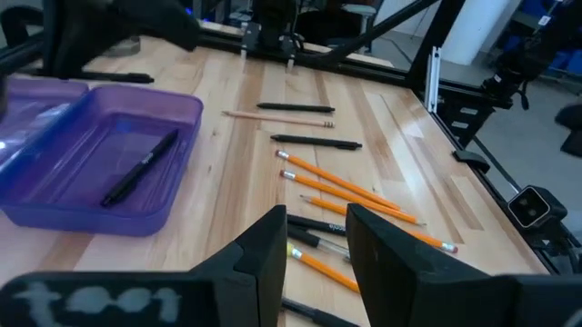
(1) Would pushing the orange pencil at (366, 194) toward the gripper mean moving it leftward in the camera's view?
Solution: yes
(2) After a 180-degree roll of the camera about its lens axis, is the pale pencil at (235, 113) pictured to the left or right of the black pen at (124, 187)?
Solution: left
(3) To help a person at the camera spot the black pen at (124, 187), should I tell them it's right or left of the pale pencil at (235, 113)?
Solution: left
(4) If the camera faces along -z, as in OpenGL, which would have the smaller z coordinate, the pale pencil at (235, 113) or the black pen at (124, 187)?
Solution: the pale pencil
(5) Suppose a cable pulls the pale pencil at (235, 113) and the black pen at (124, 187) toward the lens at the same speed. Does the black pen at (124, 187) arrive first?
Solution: yes
